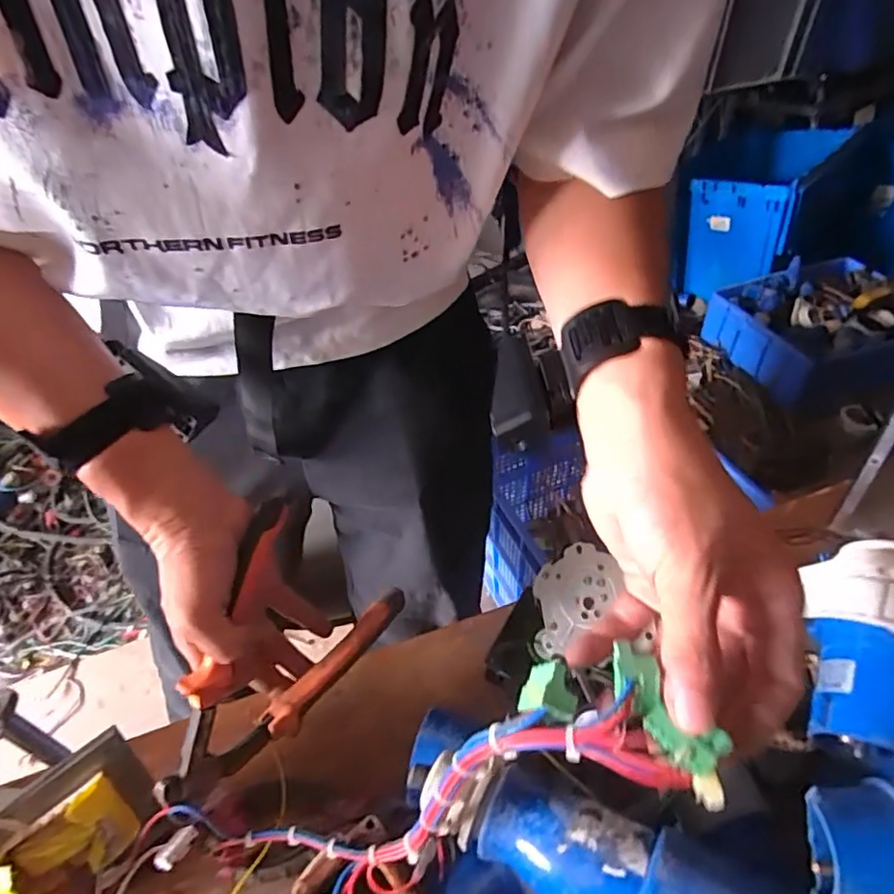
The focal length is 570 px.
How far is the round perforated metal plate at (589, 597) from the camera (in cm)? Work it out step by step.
Edges: (534, 637), (655, 637)
True span ≈ 9.0 cm
Span in pixels = 655 − 534 = 121 px
Distance = focal length × true span / span in pixels = 570 × 9.0 / 121 = 42.4 cm
